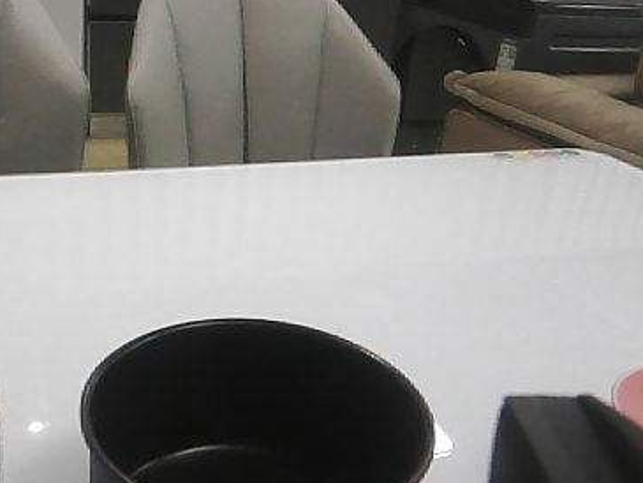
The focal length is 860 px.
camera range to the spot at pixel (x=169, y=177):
942mm.
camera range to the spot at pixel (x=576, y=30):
2109mm.
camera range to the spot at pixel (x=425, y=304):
735mm.
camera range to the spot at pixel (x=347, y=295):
731mm.
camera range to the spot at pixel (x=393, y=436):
453mm.
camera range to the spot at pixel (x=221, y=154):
1430mm.
